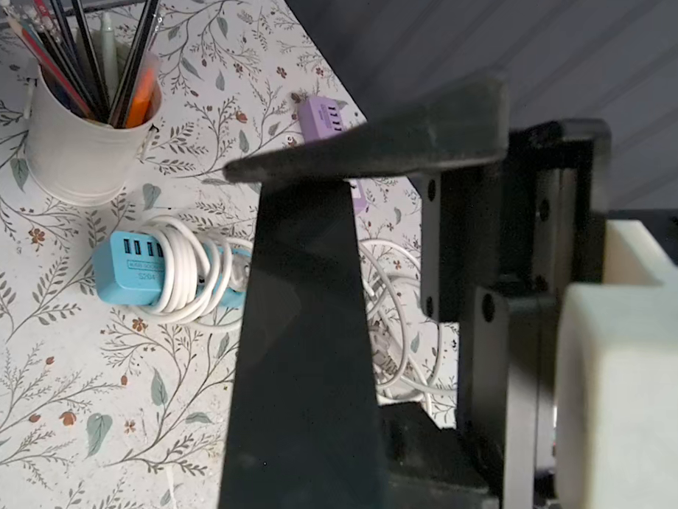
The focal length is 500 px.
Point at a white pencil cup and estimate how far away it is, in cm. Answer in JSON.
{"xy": [81, 157], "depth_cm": 40.6}
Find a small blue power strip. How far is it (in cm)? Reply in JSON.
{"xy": [130, 268], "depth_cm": 40.3}
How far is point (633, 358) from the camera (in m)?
0.066
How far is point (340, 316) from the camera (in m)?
0.112
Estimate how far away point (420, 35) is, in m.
0.693
